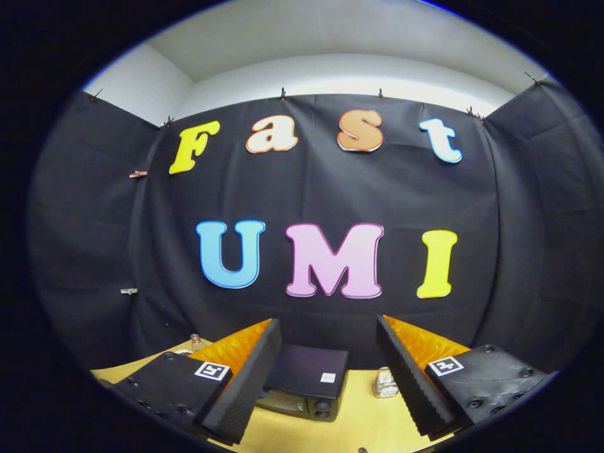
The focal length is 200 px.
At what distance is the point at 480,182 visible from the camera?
2.094 ft

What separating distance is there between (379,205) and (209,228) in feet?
2.41

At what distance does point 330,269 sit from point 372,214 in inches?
11.19

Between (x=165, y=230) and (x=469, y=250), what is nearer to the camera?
(x=469, y=250)

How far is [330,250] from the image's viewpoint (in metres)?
0.74

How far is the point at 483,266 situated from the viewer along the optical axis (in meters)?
0.60

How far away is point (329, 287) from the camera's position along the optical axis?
729 millimetres

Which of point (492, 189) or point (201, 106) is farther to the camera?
point (201, 106)

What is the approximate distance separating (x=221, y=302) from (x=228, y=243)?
322 mm

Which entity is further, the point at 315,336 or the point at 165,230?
the point at 165,230

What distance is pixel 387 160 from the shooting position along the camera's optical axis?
74.0 centimetres

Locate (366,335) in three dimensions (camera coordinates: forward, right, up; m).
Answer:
(0.681, 0.246, -0.509)

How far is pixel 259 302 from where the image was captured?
78.2 cm

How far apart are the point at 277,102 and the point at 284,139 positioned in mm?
307

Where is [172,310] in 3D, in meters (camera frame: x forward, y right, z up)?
(0.852, -0.746, -0.519)

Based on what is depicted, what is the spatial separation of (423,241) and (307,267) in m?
0.46

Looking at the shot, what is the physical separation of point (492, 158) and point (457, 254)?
63.2 cm

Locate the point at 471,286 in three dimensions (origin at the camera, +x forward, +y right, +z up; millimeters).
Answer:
(604, 719, -302)

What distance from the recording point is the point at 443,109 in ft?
2.29

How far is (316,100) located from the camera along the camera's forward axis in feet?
2.70

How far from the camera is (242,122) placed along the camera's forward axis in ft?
2.92
